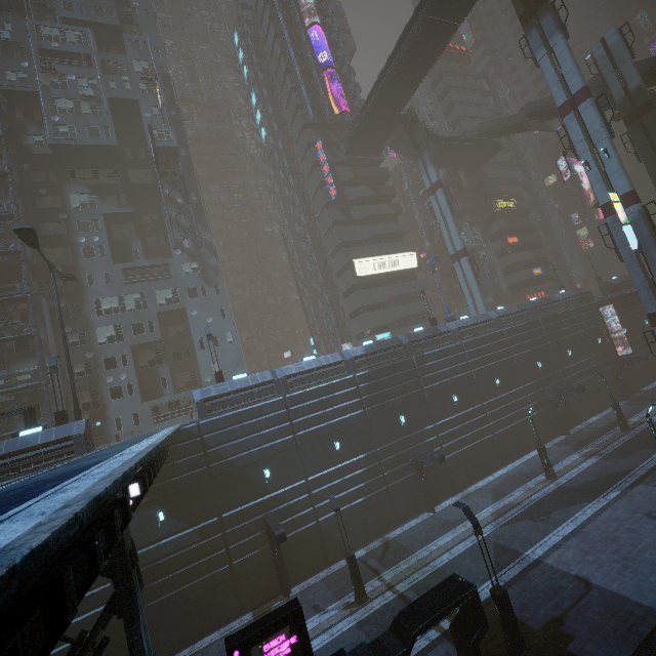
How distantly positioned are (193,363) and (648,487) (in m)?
41.7

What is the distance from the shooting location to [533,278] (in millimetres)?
53219

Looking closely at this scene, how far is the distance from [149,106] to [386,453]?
147 ft

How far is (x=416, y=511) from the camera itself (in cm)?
2586

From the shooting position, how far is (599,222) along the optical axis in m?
67.1

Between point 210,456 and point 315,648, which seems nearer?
point 315,648

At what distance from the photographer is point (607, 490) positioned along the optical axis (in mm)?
21875

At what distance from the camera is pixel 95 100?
35.3 meters

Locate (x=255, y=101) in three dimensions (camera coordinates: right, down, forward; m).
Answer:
(-11.71, -36.63, 53.16)

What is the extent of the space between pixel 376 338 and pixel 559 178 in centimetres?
5938

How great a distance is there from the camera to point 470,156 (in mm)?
50250

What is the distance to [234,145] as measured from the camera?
70500mm

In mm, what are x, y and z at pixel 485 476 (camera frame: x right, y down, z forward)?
(13933, 13116, 29047)

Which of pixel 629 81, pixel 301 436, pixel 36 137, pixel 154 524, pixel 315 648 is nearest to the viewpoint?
pixel 315 648

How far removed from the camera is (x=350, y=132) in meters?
42.8

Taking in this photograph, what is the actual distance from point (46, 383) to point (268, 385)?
67.5ft

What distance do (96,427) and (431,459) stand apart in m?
31.0

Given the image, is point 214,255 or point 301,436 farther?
point 214,255

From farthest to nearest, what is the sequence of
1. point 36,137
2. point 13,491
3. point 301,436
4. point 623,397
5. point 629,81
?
point 623,397 > point 36,137 > point 629,81 > point 301,436 > point 13,491

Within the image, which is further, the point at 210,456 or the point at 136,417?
the point at 136,417

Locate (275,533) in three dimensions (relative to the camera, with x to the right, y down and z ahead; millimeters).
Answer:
(-2965, 11542, 18422)

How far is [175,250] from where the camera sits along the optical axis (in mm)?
37531

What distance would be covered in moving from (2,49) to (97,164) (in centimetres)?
1267
